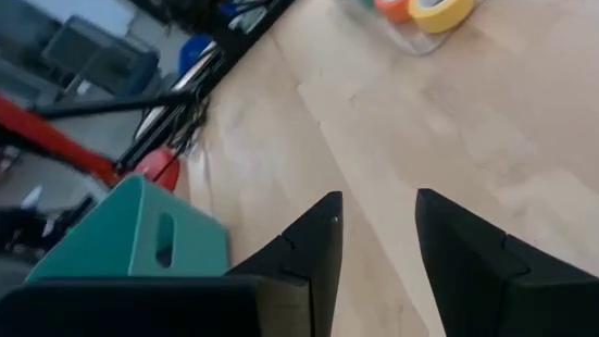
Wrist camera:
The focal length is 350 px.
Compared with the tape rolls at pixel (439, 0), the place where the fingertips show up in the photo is lower.
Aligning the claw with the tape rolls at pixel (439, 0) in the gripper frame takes 8.5 cm right and 6.7 cm up.
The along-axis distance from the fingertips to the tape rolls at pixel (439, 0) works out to 28.3 cm.
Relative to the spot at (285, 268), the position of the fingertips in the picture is higher.
